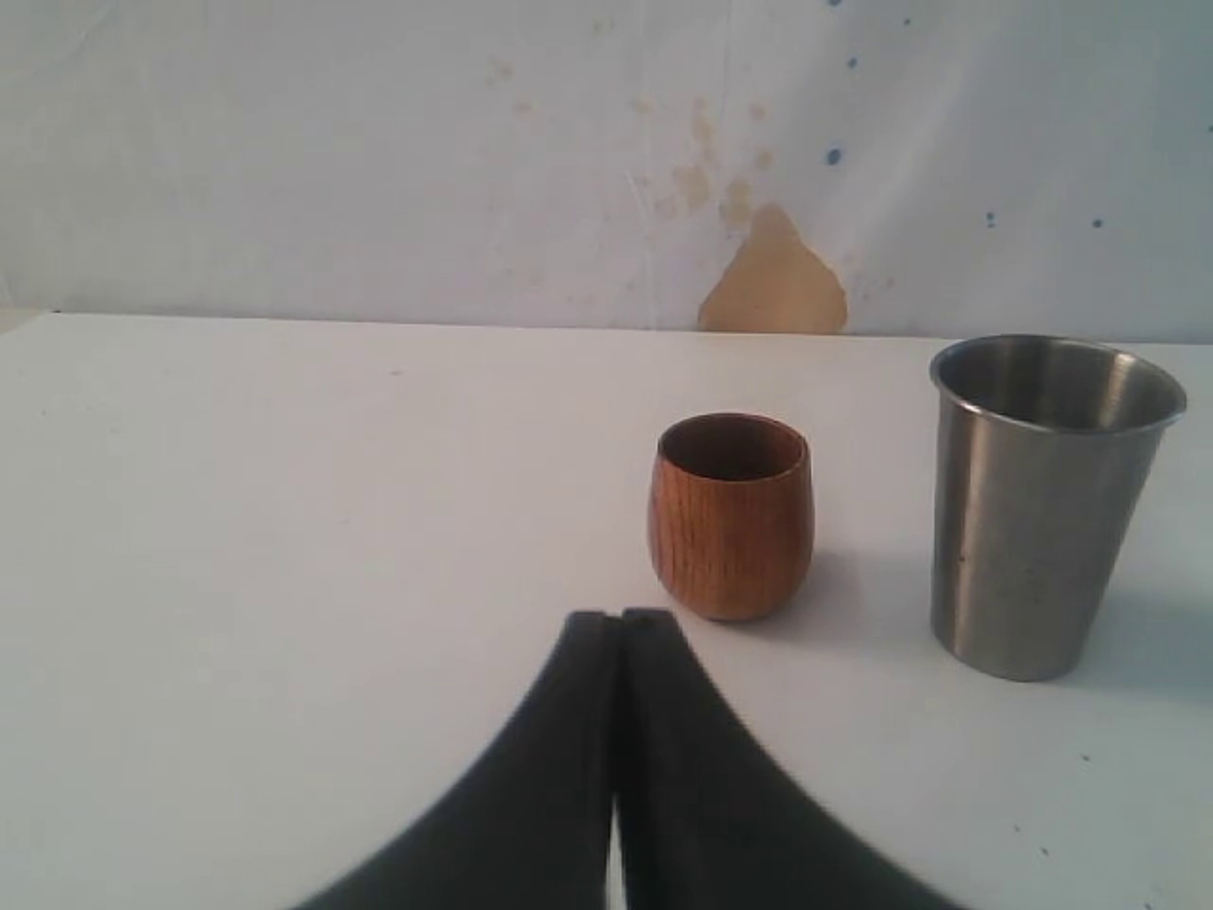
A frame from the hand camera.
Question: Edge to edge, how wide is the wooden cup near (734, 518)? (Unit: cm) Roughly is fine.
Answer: 7 cm.

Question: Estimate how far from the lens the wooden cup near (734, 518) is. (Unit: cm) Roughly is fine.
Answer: 40 cm.

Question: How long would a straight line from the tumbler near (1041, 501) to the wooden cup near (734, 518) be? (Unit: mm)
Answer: 117 mm.

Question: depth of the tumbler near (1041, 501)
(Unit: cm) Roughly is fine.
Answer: 34 cm.

